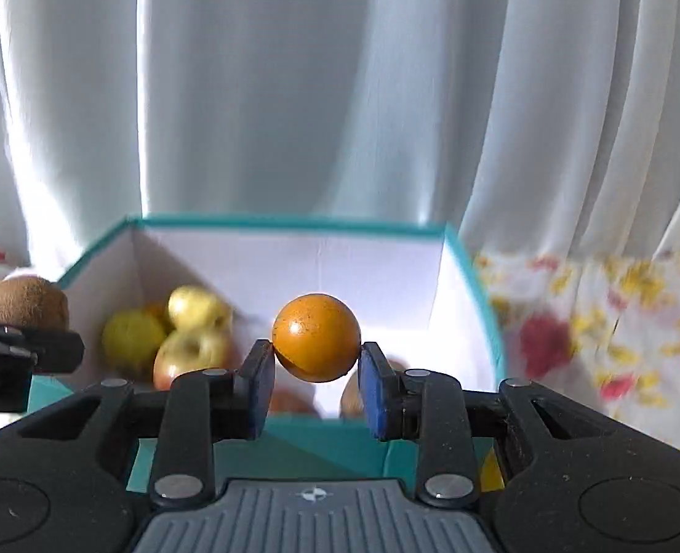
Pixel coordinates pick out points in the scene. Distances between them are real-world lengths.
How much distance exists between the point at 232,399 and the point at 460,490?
5.6 centimetres

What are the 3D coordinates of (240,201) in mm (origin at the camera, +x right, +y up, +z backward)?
(-104, 77, -467)

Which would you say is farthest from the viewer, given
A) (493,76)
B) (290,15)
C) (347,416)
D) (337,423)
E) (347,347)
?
(493,76)

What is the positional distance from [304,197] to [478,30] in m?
0.25

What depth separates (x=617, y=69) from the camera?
38.4 centimetres

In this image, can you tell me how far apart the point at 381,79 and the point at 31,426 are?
0.41 m

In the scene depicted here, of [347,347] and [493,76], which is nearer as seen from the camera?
[347,347]

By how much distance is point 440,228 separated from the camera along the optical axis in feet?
1.21

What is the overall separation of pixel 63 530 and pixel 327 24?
424 millimetres

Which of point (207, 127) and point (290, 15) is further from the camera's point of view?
point (207, 127)

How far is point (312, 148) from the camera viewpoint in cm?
44.6

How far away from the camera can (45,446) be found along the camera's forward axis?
0.06 m

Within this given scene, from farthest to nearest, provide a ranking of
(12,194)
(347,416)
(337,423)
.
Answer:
(12,194) > (347,416) > (337,423)

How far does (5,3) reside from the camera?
0.29m

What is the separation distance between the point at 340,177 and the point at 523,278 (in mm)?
234

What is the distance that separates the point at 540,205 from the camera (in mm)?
487

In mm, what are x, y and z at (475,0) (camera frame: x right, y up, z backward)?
(131, 254, -360)

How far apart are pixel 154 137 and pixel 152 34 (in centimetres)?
10.1

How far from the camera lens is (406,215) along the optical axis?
0.49 metres

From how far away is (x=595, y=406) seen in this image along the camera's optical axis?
331mm

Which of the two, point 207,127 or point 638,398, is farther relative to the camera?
point 207,127

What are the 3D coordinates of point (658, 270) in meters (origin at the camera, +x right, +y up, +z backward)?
(0.432, 0.000, -0.513)

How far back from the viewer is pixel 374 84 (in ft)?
1.35
